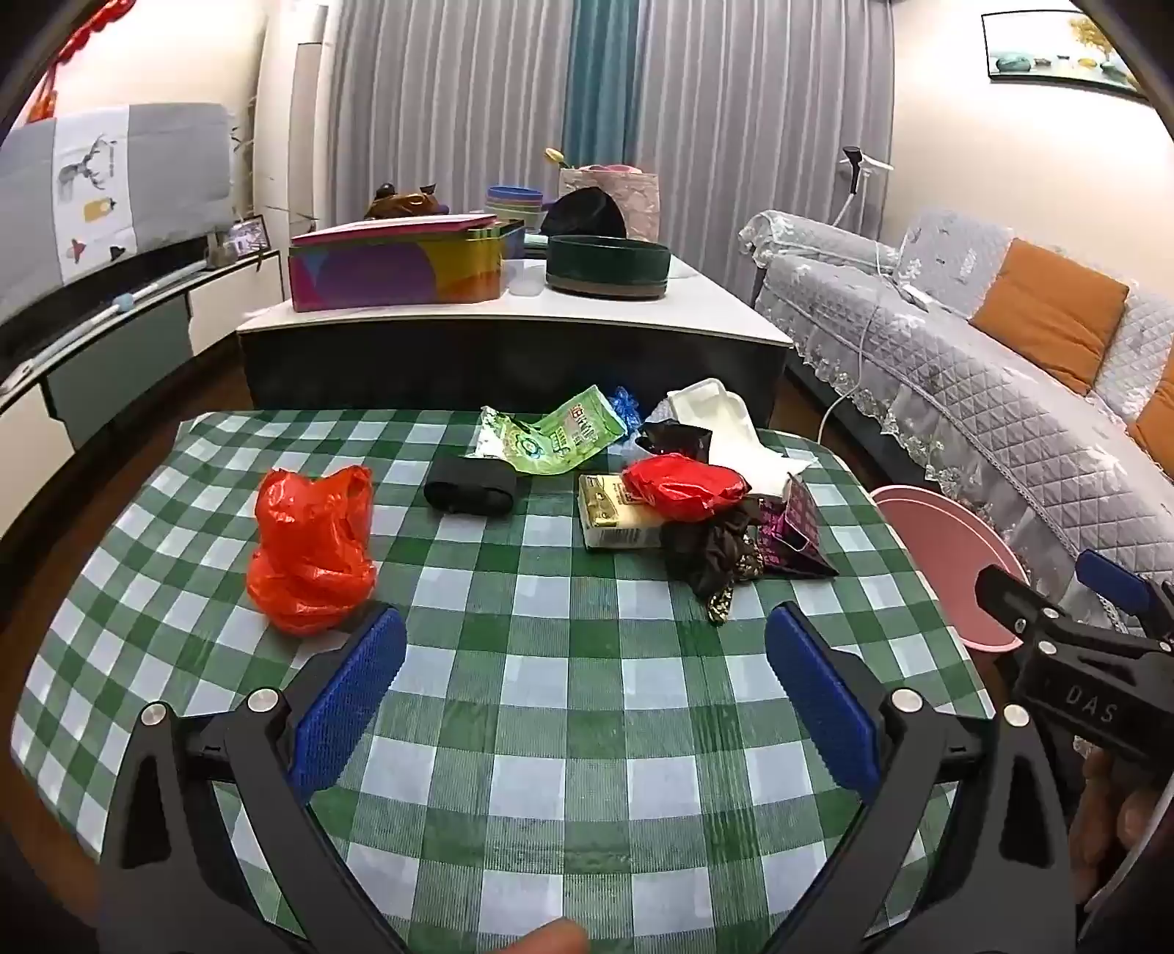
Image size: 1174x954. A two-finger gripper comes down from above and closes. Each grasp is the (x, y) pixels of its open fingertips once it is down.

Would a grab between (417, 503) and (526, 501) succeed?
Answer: Yes

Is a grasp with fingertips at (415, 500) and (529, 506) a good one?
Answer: Yes

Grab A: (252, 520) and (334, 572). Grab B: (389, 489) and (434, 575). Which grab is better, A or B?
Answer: A

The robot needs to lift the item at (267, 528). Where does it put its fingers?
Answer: [[238, 539], [365, 536]]

